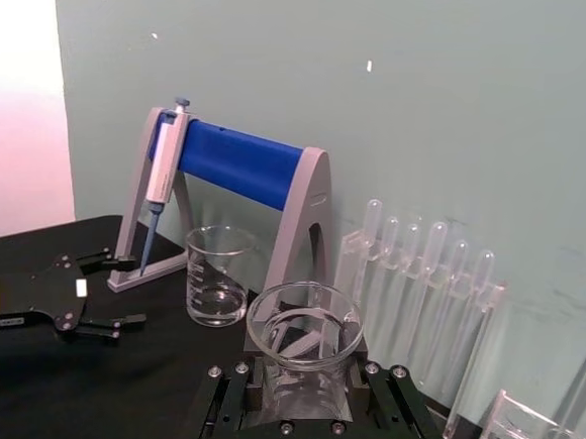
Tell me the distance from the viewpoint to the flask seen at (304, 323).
It's about 16.9 cm away.
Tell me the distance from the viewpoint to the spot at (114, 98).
It's about 80.3 cm away.
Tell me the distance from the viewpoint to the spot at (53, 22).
It's about 87.8 cm away.
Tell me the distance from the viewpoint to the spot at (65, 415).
It's about 38.8 cm away.
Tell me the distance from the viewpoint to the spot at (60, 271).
It's about 38.0 cm away.
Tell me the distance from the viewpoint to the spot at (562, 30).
It's about 32.2 cm away.
